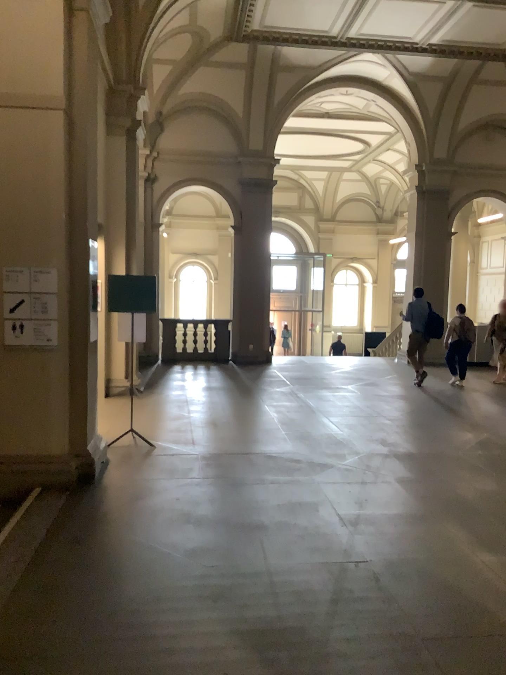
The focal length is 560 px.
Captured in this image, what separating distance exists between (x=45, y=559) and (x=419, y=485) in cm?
307

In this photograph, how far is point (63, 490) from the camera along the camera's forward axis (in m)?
4.58

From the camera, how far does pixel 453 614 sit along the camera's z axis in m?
2.94

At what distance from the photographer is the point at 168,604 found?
2951 millimetres

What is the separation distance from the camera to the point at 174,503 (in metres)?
4.34

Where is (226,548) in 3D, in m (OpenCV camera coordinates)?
(-0.16, 1.39, 3.61)

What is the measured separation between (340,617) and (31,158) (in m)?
4.04

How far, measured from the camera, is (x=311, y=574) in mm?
3305

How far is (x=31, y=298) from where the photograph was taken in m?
4.68

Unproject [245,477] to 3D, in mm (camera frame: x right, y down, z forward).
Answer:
(-60, 1300, 4988)

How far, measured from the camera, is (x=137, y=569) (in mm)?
3311

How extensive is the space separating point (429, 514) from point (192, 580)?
1.99 meters

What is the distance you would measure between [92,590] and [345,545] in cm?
161

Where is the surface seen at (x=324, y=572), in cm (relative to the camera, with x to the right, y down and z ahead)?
(43, 143, 334)

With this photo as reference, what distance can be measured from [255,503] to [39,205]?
2962 mm

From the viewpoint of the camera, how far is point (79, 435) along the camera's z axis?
4902 mm

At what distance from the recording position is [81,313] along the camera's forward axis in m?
4.84
